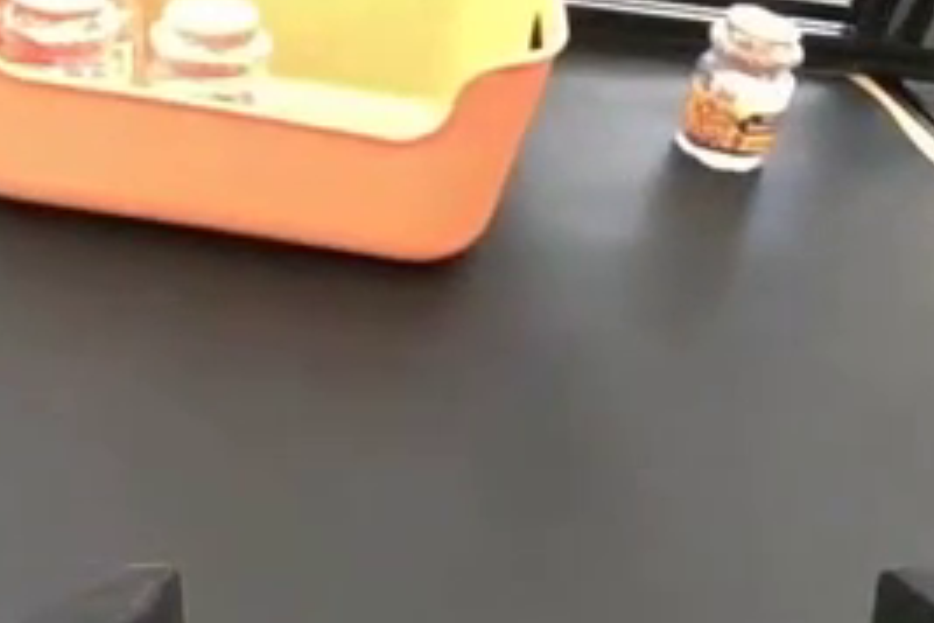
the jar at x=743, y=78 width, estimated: 4 centimetres
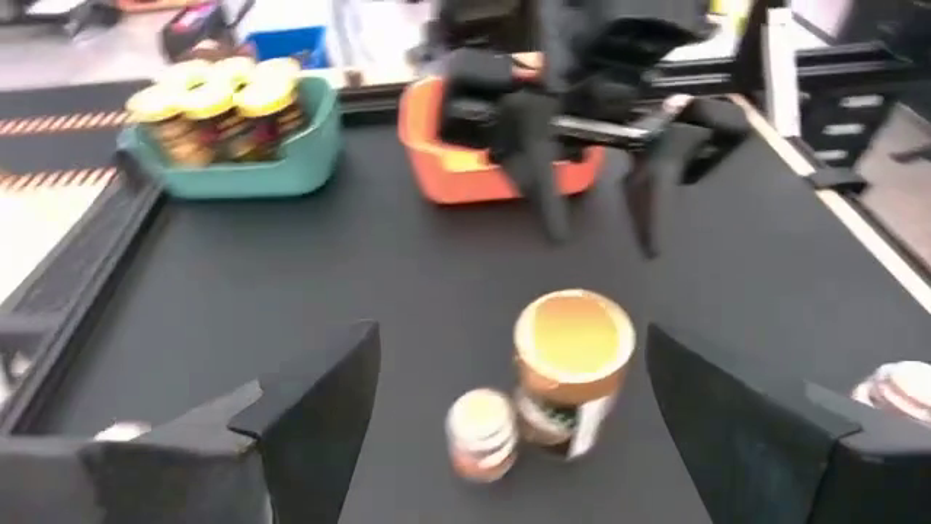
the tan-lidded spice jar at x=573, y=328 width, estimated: 6 centimetres
